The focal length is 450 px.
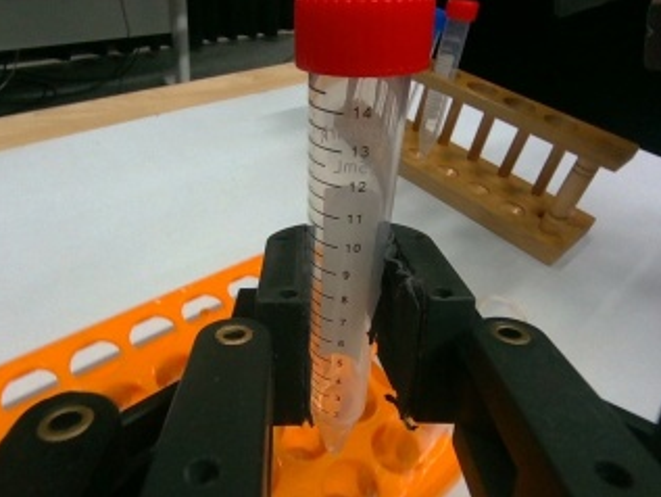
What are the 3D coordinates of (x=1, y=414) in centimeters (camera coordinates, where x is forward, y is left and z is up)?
(14.1, 10.8, -5.4)

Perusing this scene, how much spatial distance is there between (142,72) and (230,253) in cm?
199.5

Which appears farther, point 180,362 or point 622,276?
point 622,276

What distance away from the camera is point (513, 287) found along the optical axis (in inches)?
11.95

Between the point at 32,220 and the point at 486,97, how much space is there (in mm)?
314

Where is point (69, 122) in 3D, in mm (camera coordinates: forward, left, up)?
(413, 247, 120)

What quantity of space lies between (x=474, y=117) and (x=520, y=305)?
0.913ft

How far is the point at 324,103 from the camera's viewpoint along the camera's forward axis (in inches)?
2.67

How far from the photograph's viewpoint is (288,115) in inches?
17.49

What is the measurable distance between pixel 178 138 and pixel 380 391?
0.972ft

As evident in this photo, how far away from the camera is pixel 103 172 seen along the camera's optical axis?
328mm

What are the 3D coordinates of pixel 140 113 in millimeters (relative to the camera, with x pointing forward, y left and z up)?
(445, 192, 136)

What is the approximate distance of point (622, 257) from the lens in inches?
13.66

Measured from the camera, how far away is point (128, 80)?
1872 millimetres

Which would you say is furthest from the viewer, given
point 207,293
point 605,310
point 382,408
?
point 605,310

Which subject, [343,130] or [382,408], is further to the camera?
[382,408]

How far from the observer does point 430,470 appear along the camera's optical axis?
5.96 inches

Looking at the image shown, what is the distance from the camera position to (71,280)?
9.75 inches

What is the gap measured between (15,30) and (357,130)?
176.6 cm

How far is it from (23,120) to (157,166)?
173mm

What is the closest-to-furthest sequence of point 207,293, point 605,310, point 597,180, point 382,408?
point 382,408
point 207,293
point 605,310
point 597,180

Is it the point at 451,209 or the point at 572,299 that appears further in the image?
the point at 451,209

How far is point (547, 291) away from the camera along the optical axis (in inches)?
12.01
